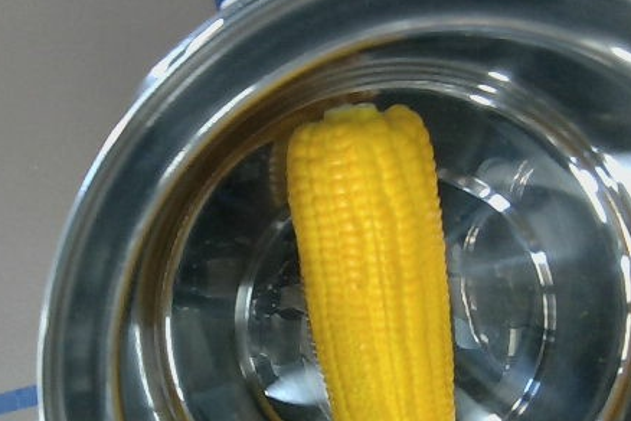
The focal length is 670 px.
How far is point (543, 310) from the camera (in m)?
0.277
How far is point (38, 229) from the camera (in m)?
0.310
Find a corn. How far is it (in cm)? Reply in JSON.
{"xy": [362, 175], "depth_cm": 21.7}
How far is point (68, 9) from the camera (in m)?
0.295
